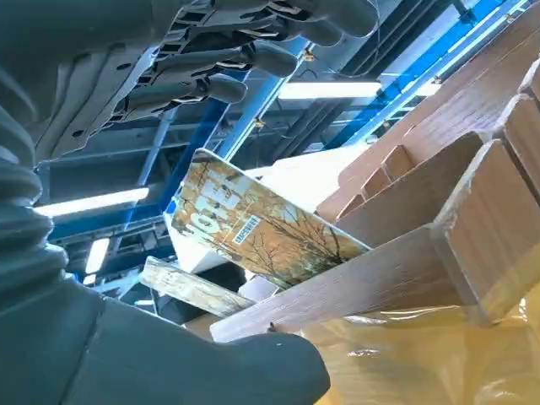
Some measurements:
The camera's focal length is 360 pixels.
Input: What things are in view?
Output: A grey robotic hand, a printed card with bare trees on it, wood-look dividers, shiny yellow plastic, blue beams and ceiling lights.
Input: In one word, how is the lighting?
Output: Bright
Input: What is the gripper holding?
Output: Nothing that can be seen
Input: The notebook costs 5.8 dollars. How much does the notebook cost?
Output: The notebook costs 5.8 dollars.
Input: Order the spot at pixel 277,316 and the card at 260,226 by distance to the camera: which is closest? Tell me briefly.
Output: I'd say the card at 260,226.
